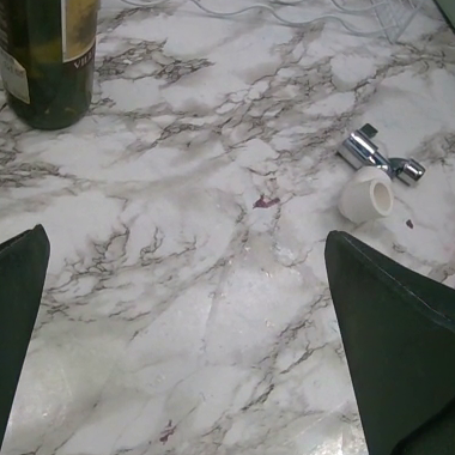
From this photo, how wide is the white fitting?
1.8in

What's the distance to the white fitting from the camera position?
15.3in

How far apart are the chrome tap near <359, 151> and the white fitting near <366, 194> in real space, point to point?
3.1in

